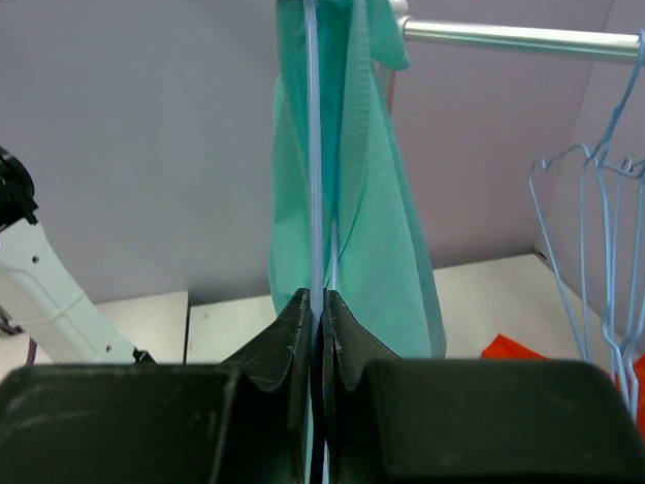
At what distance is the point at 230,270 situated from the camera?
764mm

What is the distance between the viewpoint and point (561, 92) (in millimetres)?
700

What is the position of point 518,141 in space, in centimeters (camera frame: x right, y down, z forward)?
(35.7, -18.2, 74.0)

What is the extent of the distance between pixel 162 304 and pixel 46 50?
1.420 ft

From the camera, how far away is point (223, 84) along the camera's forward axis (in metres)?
0.574

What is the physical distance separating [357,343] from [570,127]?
823 millimetres

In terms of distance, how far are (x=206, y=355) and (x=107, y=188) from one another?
306mm

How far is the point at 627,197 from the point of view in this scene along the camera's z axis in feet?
2.163

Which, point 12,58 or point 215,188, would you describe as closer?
point 12,58

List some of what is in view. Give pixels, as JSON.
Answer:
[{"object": "hanging t-shirt", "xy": [377, 212]}, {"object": "hanger", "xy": [315, 150]}]

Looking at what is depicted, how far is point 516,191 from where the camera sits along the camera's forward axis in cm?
80.5

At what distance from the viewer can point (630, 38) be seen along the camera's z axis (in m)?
0.307

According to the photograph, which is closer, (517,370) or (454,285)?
(517,370)

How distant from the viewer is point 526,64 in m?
0.658

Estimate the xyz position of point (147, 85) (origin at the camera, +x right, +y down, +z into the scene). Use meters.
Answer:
(-0.242, -0.217, 0.553)

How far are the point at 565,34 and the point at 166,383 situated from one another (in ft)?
1.350

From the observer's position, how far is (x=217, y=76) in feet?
1.859

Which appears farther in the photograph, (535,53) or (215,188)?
(215,188)
